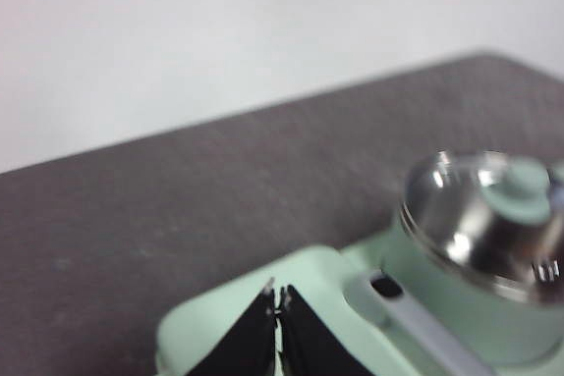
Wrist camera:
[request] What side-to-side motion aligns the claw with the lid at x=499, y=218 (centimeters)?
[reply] 16.2 right
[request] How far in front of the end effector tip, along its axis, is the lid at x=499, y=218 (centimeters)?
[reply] 19.9
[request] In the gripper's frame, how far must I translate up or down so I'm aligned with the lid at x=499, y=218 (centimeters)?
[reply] 6.2 down
